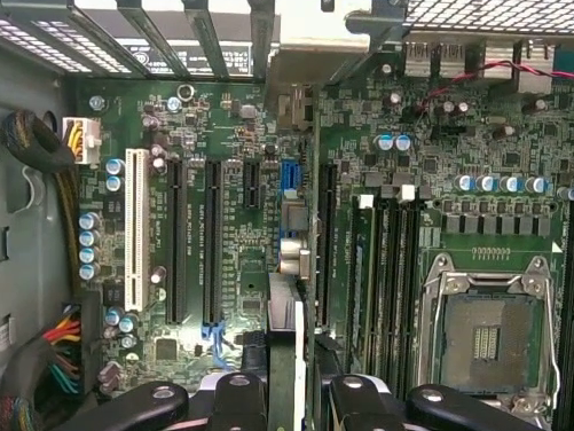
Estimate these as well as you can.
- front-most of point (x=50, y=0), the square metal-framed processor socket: Point (x=50, y=0)
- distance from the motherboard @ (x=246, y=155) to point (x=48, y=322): 5.3 in
